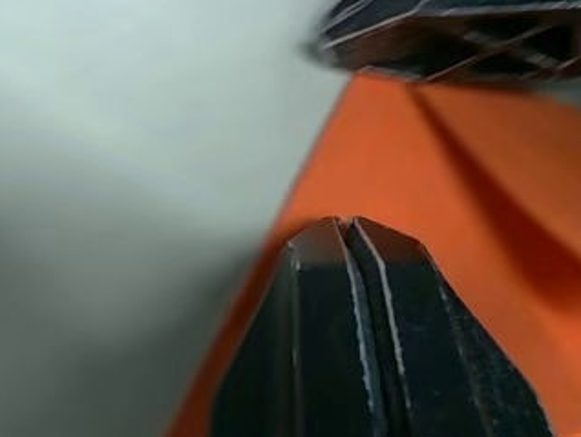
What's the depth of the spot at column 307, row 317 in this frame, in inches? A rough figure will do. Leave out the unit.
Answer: 3
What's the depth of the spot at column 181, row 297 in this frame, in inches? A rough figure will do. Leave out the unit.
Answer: 4
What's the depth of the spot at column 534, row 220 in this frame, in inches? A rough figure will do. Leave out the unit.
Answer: 4
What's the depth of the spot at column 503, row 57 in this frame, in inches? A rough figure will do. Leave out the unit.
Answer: 4
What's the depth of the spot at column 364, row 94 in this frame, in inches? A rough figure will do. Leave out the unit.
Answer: 5
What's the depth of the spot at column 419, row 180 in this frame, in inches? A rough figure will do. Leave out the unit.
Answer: 4
